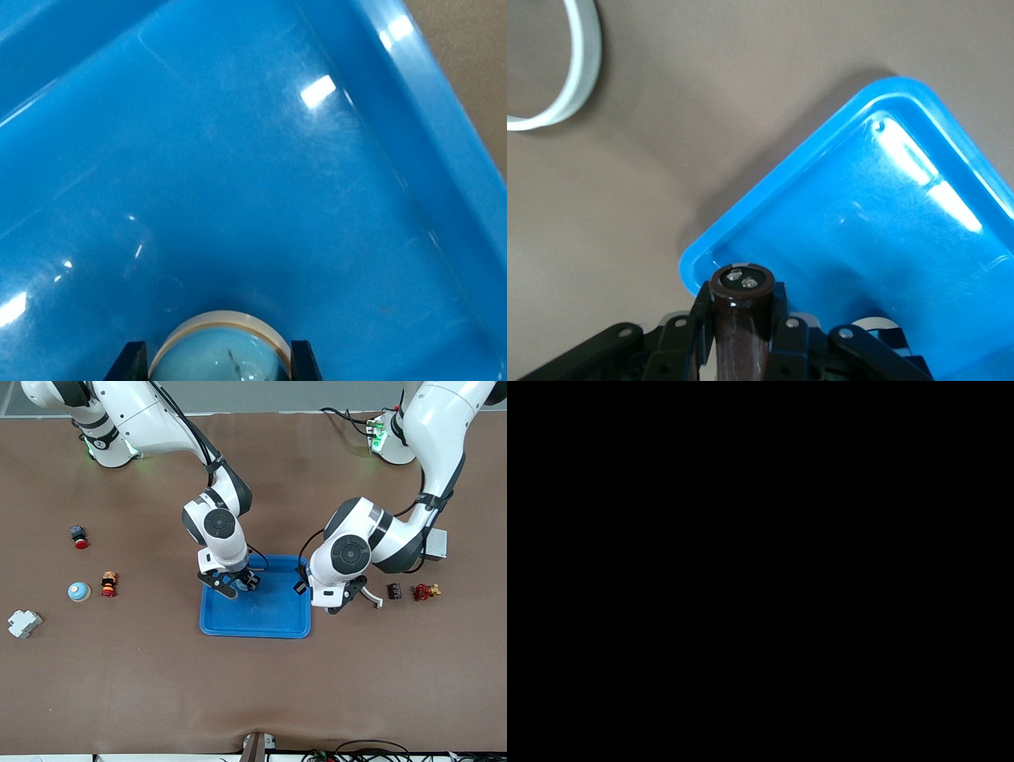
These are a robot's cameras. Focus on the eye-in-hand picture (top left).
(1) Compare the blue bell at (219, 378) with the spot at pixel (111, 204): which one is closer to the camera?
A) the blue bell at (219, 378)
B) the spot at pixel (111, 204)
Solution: A) the blue bell at (219, 378)
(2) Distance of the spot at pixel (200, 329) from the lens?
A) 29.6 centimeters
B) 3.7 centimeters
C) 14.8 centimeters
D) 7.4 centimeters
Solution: C) 14.8 centimeters
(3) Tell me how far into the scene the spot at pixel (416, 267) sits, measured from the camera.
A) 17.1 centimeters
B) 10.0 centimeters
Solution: A) 17.1 centimeters
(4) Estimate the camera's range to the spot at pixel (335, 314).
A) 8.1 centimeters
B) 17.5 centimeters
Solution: B) 17.5 centimeters
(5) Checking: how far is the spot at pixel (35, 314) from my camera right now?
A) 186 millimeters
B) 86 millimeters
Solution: A) 186 millimeters
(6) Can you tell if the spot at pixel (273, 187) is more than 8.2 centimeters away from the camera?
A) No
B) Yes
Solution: B) Yes
